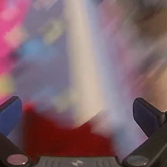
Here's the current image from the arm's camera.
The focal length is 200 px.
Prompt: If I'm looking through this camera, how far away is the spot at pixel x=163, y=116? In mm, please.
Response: Roughly 100mm from the viewpoint.

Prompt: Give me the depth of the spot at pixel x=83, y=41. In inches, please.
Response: Maybe 27.9in.

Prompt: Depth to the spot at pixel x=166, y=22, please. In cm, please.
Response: 239.4cm or so.

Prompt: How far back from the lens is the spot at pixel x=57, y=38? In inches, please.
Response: Looks like 21.5in.

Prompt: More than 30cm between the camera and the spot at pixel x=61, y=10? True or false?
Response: True

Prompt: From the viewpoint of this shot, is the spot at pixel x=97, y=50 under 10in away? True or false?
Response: False

